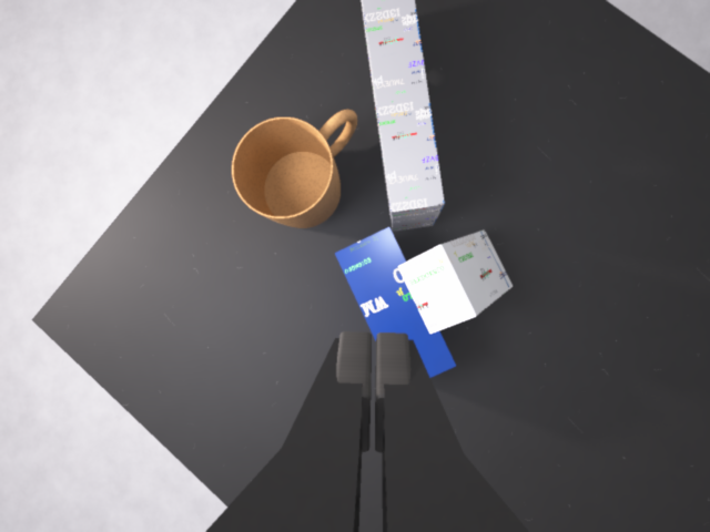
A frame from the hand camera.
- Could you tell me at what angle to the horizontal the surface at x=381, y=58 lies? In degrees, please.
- 0 degrees.
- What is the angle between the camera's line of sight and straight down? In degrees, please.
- 6 degrees.
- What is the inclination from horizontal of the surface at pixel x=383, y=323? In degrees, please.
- 0 degrees.
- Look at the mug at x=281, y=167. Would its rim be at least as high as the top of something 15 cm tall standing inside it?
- Nope.
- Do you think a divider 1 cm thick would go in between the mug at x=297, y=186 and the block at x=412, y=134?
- Yep.
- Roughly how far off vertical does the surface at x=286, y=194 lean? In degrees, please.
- 90 degrees.
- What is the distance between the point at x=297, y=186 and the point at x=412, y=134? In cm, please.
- 15 cm.
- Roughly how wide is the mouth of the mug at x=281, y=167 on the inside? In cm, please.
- 8 cm.
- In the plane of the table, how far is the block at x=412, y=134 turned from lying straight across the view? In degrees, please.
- 83 degrees.
